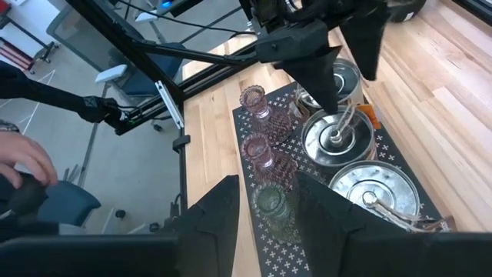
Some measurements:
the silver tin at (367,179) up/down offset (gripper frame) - 6.3 cm down.
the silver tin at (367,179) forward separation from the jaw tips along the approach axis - 11.4 cm.
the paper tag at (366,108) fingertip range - 21.9 cm.
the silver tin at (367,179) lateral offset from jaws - 10.9 cm to the right.
